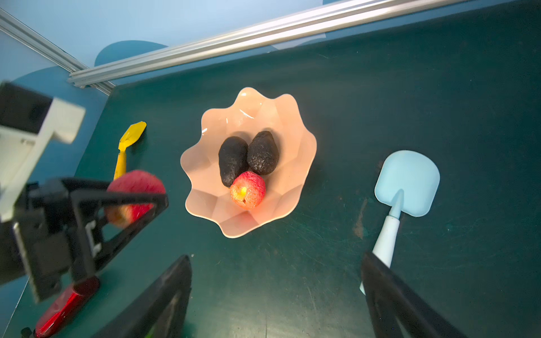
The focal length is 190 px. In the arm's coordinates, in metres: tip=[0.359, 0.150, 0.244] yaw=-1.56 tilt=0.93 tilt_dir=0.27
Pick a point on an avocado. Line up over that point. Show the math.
Avocado: at (263, 155)
Spot straight below the gripper: (320, 263)
Gap right in the image ≈ -0.075 m
Gap up in the image ≈ 0.158 m
Image right, in the arm's axes = (cos(yaw), sin(yaw)) = (cos(-1.56), sin(-1.56)) = (0.011, -1.000)
Image up, in the arm's axes = (-sin(yaw), cos(yaw)) = (1.000, 0.011)
Move = gap right * image right + gap up * image up = -0.075 * (0.011, -1.000) + 0.158 * (1.000, 0.011) = (0.157, 0.077) m
New position = tip + move = (0.359, 0.150) + (0.157, 0.077) = (0.516, 0.227) m
Distance to move = sqrt(0.157^2 + 0.077^2) = 0.175 m
Lined up already (within 0.02 m)? 0.175 >= 0.02, so no
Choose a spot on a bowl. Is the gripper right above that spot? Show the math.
Bowl: at (256, 113)
Spot straight below the gripper: (320, 263)
Gap right in the image ≈ -0.093 m
Gap up in the image ≈ 0.249 m
Image right, in the arm's axes = (cos(yaw), sin(yaw)) = (cos(-1.56), sin(-1.56)) = (0.011, -1.000)
Image up, in the arm's axes = (-sin(yaw), cos(yaw)) = (1.000, 0.011)
Move = gap right * image right + gap up * image up = -0.093 * (0.011, -1.000) + 0.249 * (1.000, 0.011) = (0.248, 0.096) m
New position = tip + move = (0.359, 0.150) + (0.248, 0.096) = (0.607, 0.246) m
Distance to move = sqrt(0.248^2 + 0.096^2) = 0.266 m
Lined up (within 0.02 m)? 0.266 >= 0.02, so no
